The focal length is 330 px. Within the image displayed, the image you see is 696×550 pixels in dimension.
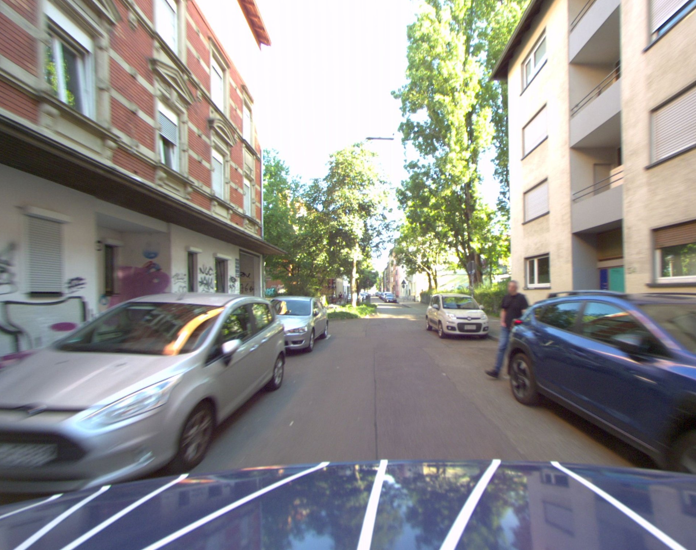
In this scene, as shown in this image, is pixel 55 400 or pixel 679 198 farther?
pixel 679 198

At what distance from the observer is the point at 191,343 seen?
4791 mm

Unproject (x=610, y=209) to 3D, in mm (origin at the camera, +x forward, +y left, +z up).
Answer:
(8361, -7131, 1774)

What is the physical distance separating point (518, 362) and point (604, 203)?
22.7ft

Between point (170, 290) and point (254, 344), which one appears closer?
point (254, 344)

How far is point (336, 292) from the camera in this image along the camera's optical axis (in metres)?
52.8

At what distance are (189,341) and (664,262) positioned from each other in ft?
31.6

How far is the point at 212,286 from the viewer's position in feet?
39.5

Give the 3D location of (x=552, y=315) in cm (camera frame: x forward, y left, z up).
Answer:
(405, -268, -52)

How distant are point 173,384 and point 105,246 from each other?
7548mm

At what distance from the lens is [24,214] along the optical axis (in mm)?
5986

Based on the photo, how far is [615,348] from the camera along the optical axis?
128 inches

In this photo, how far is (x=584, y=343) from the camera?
3254mm

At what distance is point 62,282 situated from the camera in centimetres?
659

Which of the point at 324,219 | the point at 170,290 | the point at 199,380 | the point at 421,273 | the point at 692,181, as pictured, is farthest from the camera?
the point at 421,273

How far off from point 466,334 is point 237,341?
26.0ft

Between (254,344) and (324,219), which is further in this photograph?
(324,219)

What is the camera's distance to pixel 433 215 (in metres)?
27.7

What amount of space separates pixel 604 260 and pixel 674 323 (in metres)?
8.82

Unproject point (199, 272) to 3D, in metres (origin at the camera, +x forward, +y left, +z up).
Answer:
(11.19, 4.62, 0.04)

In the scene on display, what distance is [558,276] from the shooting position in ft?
35.5

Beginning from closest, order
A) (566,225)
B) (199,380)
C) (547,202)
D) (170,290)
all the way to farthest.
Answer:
1. (199,380)
2. (170,290)
3. (566,225)
4. (547,202)

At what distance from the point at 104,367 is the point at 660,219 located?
10137 mm
